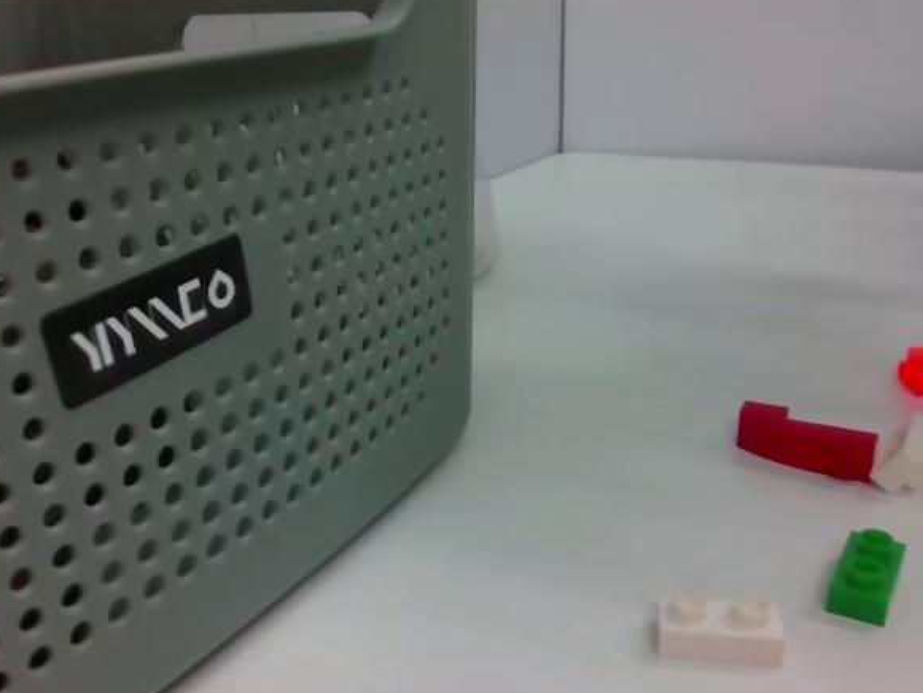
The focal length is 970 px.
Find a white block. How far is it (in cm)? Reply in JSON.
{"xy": [720, 630], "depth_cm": 25.9}
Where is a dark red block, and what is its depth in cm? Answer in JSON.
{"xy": [807, 442], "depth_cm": 34.9}
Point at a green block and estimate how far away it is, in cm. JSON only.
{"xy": [868, 575], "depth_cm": 27.2}
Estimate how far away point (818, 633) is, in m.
0.27
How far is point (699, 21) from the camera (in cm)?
82.2
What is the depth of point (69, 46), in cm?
44.9
